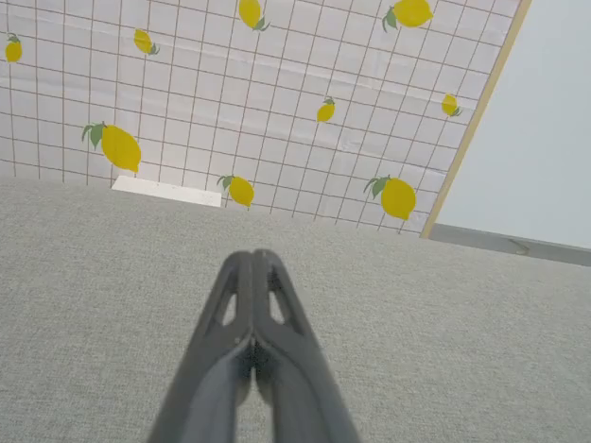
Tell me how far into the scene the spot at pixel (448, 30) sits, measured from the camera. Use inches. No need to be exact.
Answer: Approximately 35 inches.
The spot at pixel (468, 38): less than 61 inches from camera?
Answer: Yep
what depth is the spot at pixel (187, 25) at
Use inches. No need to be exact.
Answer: About 33 inches from the camera.
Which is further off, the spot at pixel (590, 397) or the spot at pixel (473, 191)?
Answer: It's the spot at pixel (473, 191).
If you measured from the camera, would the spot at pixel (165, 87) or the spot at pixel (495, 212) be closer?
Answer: The spot at pixel (165, 87), it seems.
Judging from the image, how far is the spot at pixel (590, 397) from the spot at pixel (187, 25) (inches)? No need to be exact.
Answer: Approximately 31 inches.
